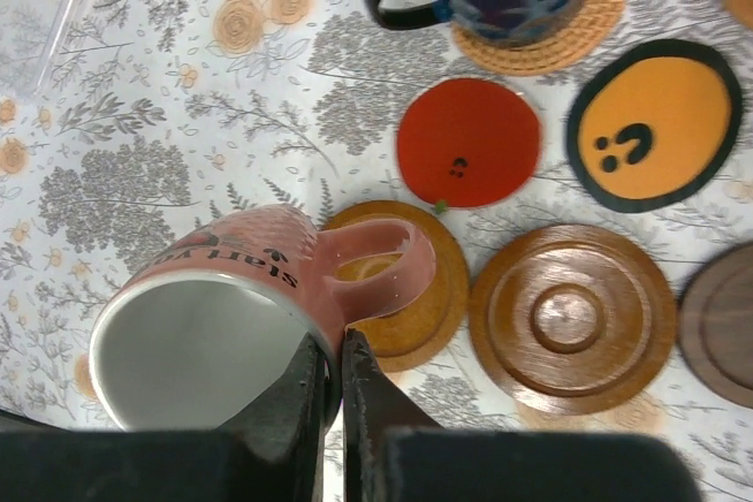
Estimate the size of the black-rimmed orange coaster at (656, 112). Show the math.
Real span ≈ 8.1 cm
Edge pixels: (612, 64), (700, 188)
Span in pixels = √((700 − 612)² + (188 − 64)²) = 152 px
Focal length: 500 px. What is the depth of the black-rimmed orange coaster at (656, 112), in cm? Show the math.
Distance = focal length × real span ÷ span in pixels = 500 × 8.1 ÷ 152 = 26.6 cm
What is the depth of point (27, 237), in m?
0.432
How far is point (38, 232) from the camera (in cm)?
42.6
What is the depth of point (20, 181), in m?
0.429
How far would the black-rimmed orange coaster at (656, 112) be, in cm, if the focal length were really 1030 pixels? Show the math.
Distance = focal length × real span ÷ span in pixels = 1030 × 8.1 ÷ 152 = 54.9 cm
